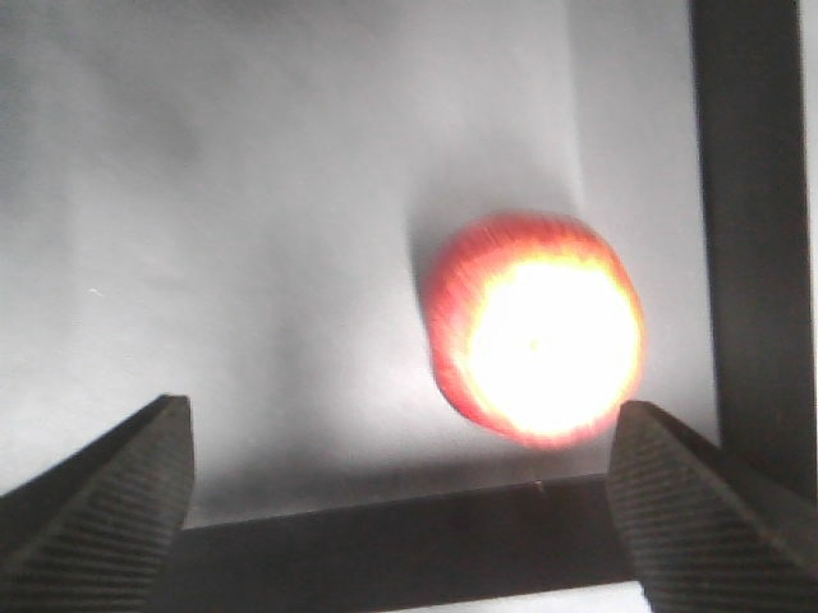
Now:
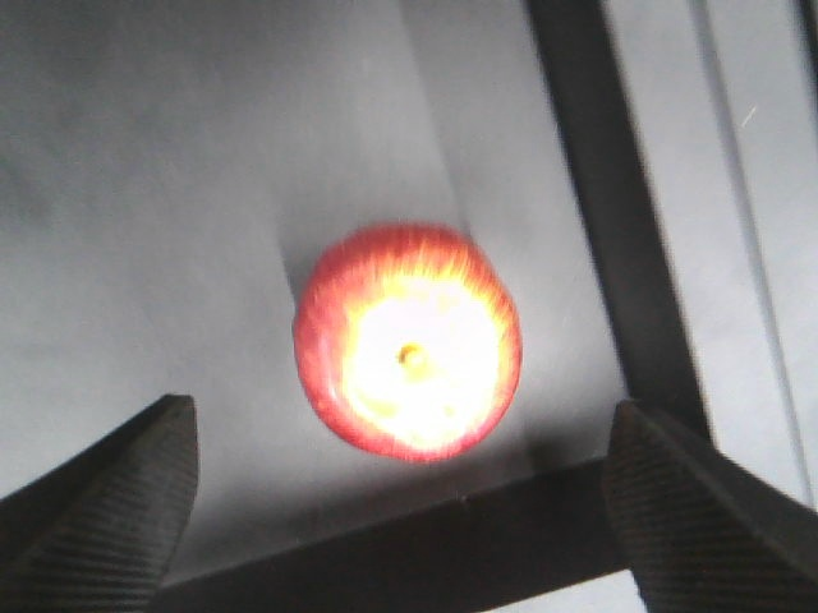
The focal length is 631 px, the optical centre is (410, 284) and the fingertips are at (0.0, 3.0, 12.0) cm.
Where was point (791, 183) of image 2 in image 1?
out of view
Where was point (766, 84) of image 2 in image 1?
out of view
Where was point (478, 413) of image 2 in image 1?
[597, 408]
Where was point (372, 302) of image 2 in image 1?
[512, 284]
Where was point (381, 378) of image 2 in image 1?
[507, 358]
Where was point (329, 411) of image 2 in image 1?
[452, 381]
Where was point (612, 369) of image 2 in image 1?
[706, 382]
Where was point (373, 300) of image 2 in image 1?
[514, 283]
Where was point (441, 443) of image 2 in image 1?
[555, 430]
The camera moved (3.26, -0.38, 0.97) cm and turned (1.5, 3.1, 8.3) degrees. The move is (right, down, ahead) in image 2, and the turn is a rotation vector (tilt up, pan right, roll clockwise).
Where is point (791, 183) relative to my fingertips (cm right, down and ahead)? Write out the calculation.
In image 1: out of view, so can't triangulate
Estimated depth ≈ 19.6 cm
Right of the camera = (x − centre x) × depth ÷ focal length = (791 − 410) × 19.6 ÷ 631 = 11.8 cm
Down from the camera = (y − centre y) × depth ÷ focal length = (183 − 284) × 19.6 ÷ 631 = -3.1 cm
Offset = (right, down, depth) − fingertips = (11.8, -3.1, 19.6) − (0.0, 3.0, 12.0) = (11.8, -6.1, 7.6) cm
Would closing now pinch that exact spot? no
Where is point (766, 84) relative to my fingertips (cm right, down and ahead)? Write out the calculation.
In image 1: out of view, so can't triangulate
Estimated depth ≈ 18.9 cm
Right of the camera ≈ 10.5 cm
Down from the camera ≈ -5.9 cm
Offset = (right, down, depth) − fingertips = (10.5, -5.9, 18.9) − (0.0, 3.0, 12.0) = (10.5, -8.9, 6.9) cm
Would closing now pinch that exact spot? no
